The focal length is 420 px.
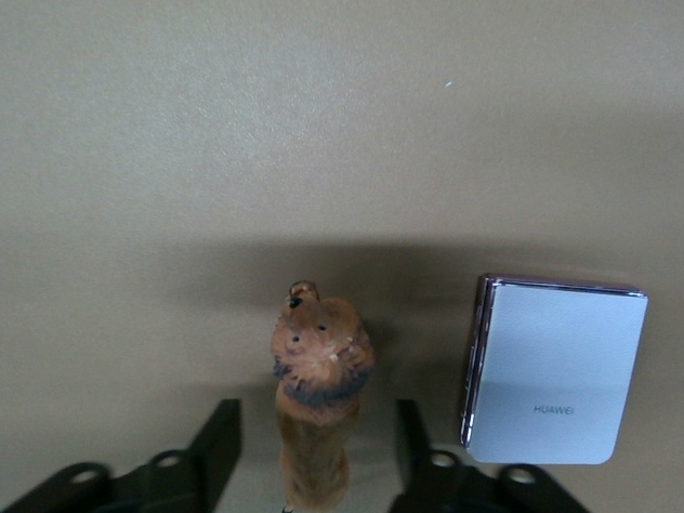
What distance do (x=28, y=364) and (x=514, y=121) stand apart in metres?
0.238

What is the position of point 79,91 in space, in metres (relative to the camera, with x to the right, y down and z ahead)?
(-0.105, -0.066, 0.167)

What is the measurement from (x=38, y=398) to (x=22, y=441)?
0.074 feet

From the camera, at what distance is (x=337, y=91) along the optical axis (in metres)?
0.173

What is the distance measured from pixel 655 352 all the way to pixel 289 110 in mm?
206

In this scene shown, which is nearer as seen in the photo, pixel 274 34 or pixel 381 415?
pixel 274 34

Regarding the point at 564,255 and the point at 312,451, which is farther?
the point at 564,255

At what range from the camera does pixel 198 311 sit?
0.185 meters

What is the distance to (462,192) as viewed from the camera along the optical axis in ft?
0.601

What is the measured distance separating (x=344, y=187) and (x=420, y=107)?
0.151 ft

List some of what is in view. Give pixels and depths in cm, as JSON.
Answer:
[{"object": "lion statue", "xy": [316, 404], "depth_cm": 12.5}]

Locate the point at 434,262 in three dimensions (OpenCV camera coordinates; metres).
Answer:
(0.041, 0.003, 0.188)

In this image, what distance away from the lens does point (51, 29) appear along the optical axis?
16.3 centimetres

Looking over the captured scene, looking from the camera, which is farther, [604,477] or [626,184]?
[604,477]

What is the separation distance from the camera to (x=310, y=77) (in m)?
0.172

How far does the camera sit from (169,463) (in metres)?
0.111

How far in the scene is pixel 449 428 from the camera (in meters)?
0.201

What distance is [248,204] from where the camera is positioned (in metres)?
0.179
